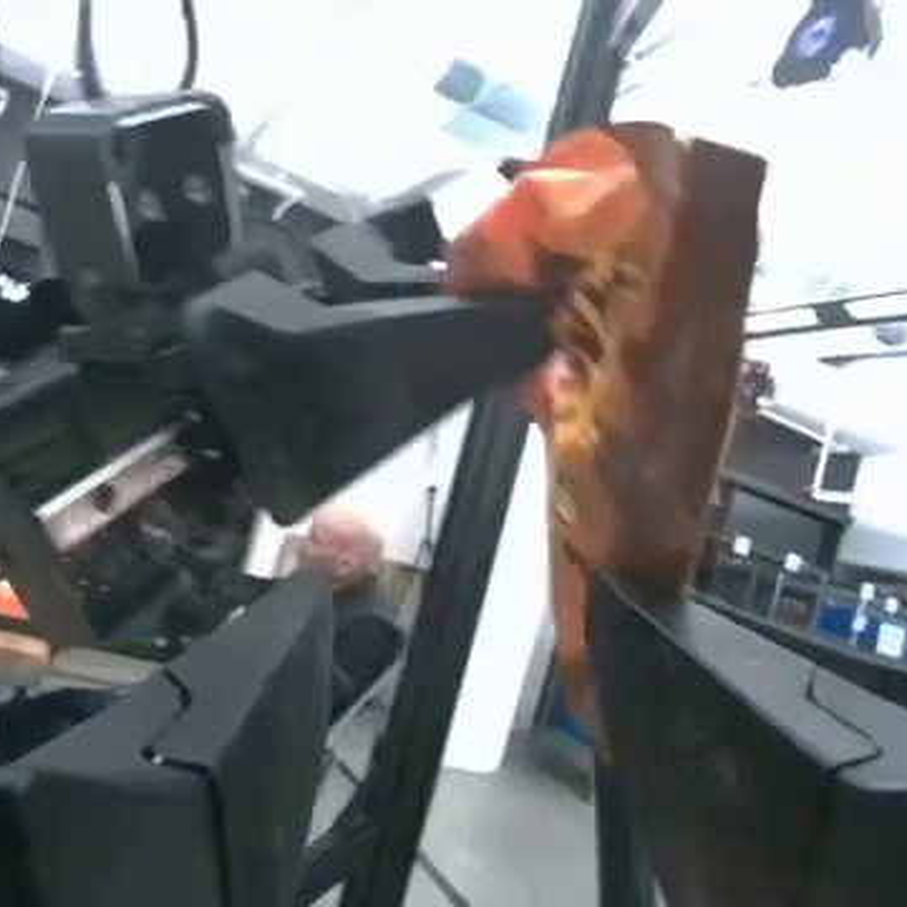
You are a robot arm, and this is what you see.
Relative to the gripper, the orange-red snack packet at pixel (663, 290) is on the right.
